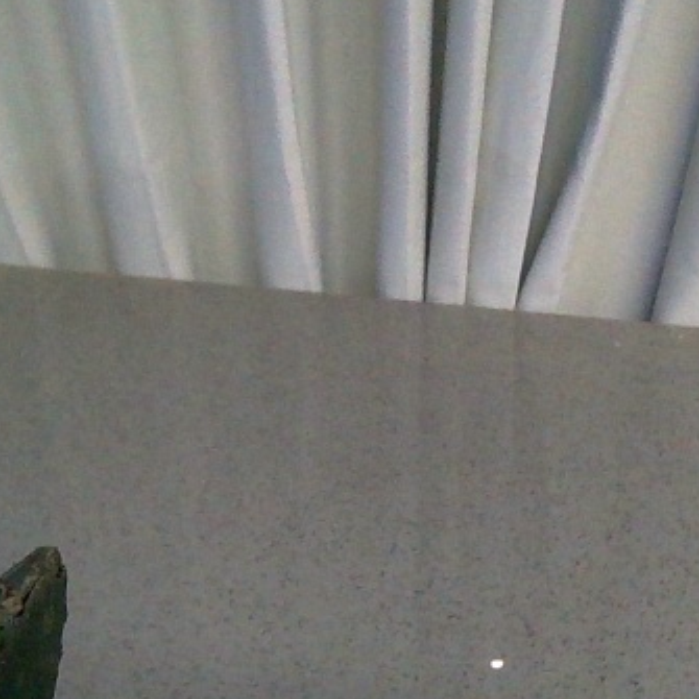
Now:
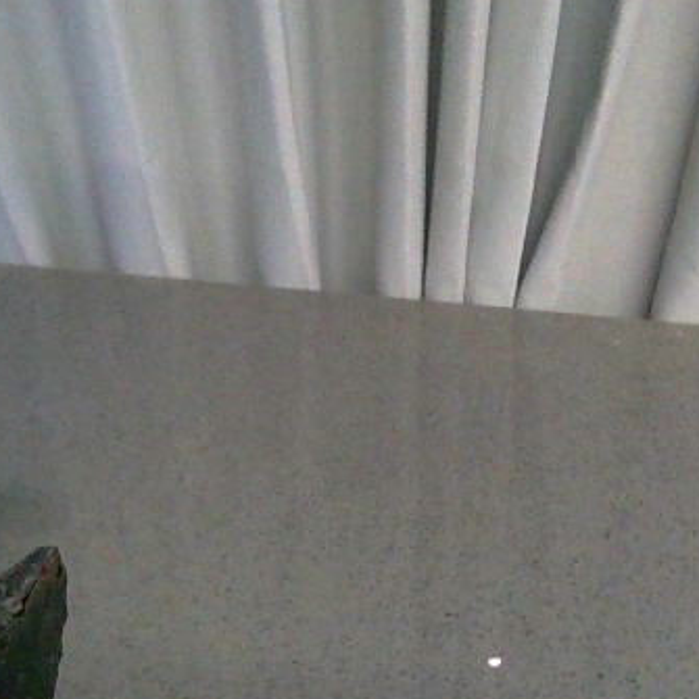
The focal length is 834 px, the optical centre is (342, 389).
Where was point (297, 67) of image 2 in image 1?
[299, 69]
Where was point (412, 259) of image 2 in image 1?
[413, 261]
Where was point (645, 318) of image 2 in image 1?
[647, 320]
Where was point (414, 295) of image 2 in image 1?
[415, 297]
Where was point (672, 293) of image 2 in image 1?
[674, 295]
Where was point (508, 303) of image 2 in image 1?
[509, 305]
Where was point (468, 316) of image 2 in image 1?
[470, 318]
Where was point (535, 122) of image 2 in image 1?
[537, 124]
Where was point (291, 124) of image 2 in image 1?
[293, 125]
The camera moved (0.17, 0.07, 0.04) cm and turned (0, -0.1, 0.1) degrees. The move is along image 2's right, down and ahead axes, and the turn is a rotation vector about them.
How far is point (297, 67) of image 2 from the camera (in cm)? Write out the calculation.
Match in image 1: (299, 69)
Lens distortion: small
With the camera's turn undone = (299, 69) rotated by (0, 0.1, -0.1) degrees = (300, 69)
Shift in x = 300 − 297 = 3 px, too small to triangulate
Depth ≈ 60.3 cm
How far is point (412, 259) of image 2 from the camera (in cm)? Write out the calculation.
Match in image 1: (413, 261)
Lens distortion: small
With the camera's turn undone = (413, 261) rotated by (0, 0.1, -0.1) degrees = (414, 261)
Shift in x = 414 − 412 = 2 px, too small to triangulate
Depth ≈ 66.3 cm
